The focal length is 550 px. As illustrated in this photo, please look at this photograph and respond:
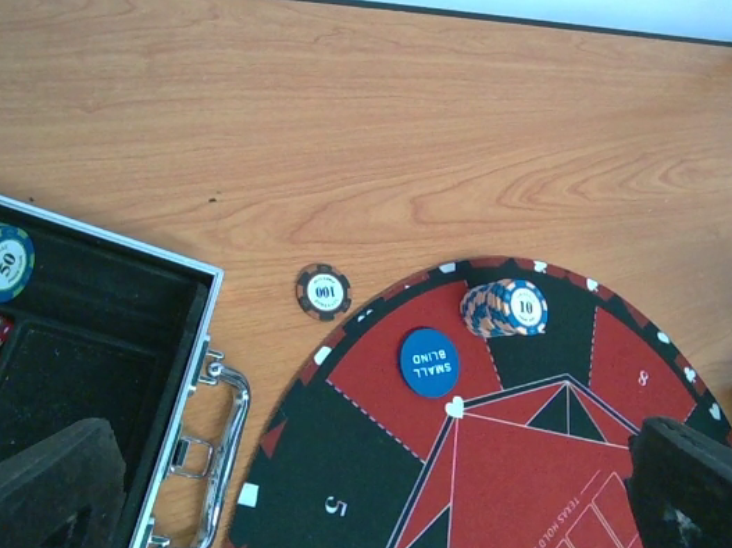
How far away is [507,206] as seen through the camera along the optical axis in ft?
1.56

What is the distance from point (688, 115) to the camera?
2.154ft

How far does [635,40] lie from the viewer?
0.66 metres

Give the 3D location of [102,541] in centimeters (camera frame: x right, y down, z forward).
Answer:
(-4.4, 4.4, 9.1)

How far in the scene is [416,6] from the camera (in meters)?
0.52

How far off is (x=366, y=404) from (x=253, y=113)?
0.22m

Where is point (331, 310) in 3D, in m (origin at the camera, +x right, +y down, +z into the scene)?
(-0.024, 0.024, 0.372)

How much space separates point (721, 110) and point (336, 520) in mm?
705

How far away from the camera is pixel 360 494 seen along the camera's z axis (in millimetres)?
343

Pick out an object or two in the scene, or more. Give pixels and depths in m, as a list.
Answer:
- case (92,350): 0.299 m
- dark chip (324,290): 0.374 m

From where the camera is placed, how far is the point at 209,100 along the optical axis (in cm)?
38.4

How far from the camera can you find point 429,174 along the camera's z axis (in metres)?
0.45

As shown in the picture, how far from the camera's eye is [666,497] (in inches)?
3.31

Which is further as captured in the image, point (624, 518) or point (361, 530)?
point (624, 518)

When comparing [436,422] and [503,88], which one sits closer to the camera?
[436,422]

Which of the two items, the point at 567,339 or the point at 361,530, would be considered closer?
the point at 361,530

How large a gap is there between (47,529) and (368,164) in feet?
1.23

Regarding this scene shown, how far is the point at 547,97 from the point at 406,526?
427 mm
